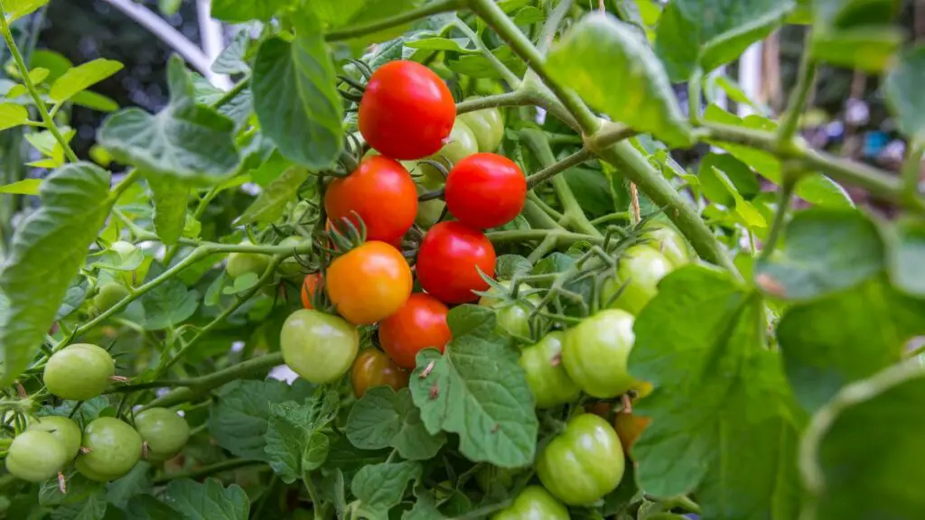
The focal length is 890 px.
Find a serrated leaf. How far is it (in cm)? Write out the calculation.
Pixel: (477, 393)
Endpoints: (450, 311), (509, 467)
Size in the image = sqrt((509 - 450)^2 + (467 - 311)^2) = 167 px
True size: about 5.3 cm
Depth = focal length * true size / size in the image = 890 * 5.3 / 167 = 28.2 cm
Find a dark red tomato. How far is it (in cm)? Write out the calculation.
Pixel: (406, 111)
Endpoints: (399, 60), (412, 159)
Size in the image = sqrt((412 - 399)^2 + (159 - 60)^2) = 100 px
True size: about 3.2 cm
Depth = focal length * true size / size in the image = 890 * 3.2 / 100 = 28.5 cm
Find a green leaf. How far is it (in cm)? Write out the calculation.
Pixel: (712, 398)
Endpoints: (686, 266), (736, 516)
Size in the image = sqrt((736 - 686)^2 + (516 - 266)^2) = 255 px
True size: about 7.2 cm
Depth = focal length * true size / size in the image = 890 * 7.2 / 255 = 25.1 cm
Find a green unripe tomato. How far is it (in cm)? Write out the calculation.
Pixel: (582, 460)
Endpoints: (555, 496), (611, 425)
Size in the image = sqrt((611 - 555)^2 + (496 - 425)^2) = 90 px
True size: about 2.8 cm
Depth = focal length * true size / size in the image = 890 * 2.8 / 90 = 27.7 cm
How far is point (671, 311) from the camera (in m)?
0.249
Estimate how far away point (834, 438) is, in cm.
18.1
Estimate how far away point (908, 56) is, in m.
0.192
